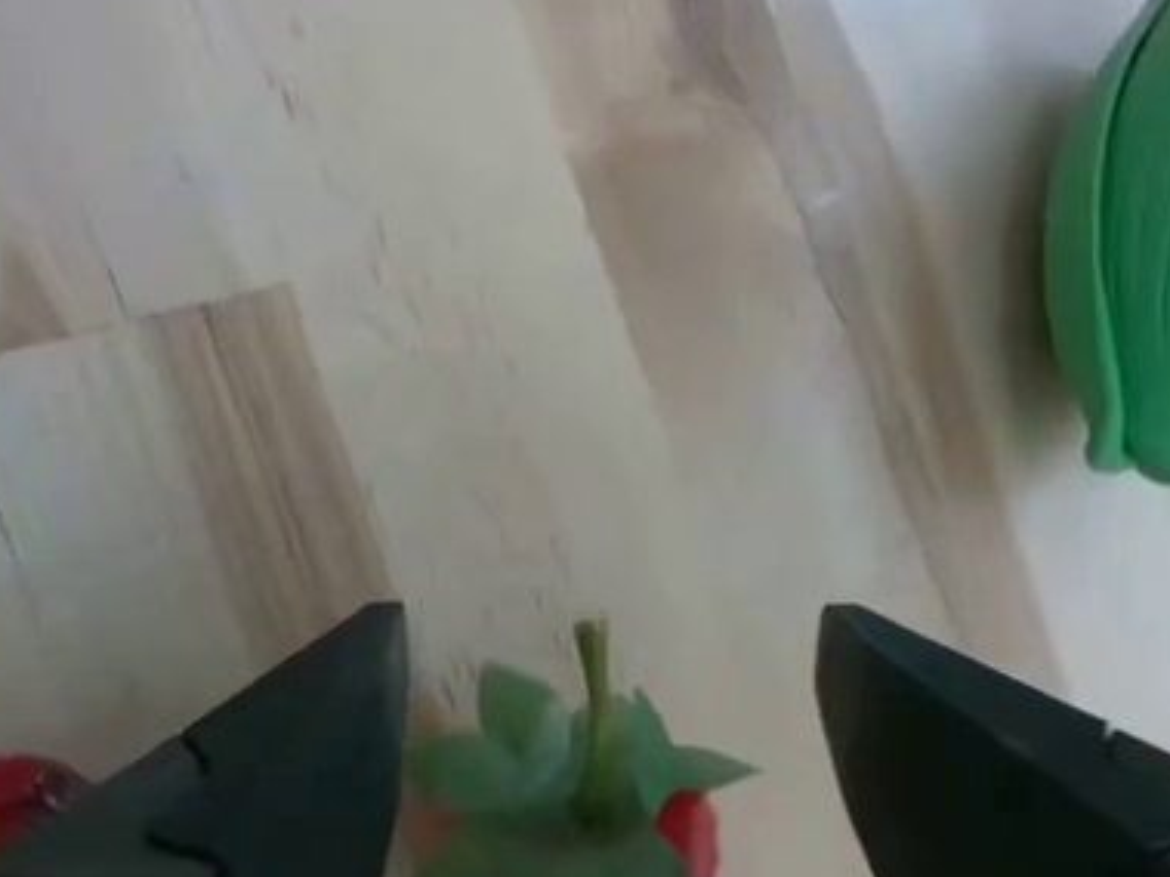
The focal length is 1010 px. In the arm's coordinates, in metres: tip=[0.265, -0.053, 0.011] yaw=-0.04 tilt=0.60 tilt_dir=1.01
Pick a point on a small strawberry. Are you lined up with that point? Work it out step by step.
Small strawberry: pixel (572, 866)
Where the gripper would land, going straight down: (546, 645)
Offset right in the picture ≈ -0.005 m (measured parallel to the ground, though from here the point appears right of the landing spot)
Offset up in the picture ≈ -0.024 m
Picture right, in the arm's axes = (cos(yaw), sin(yaw)) = (cos(-0.04), sin(-0.04)) = (0.999, -0.040)
Picture up, in the arm's axes = (-sin(yaw), cos(yaw)) = (0.040, 0.999)
Move = offset right × picture right + offset up × picture up = -0.005 × (0.999, -0.040) + (-0.024) × (0.040, 0.999) = (-0.006, -0.024) m
Target = tip + move = (0.265, -0.053) + (-0.006, -0.024) = (0.259, -0.077) m
Length of the move = √((-0.006)² + (-0.024)²) = 0.025 m
Lined up (within 0.02 m)? 0.025 ≥ 0.02, so no
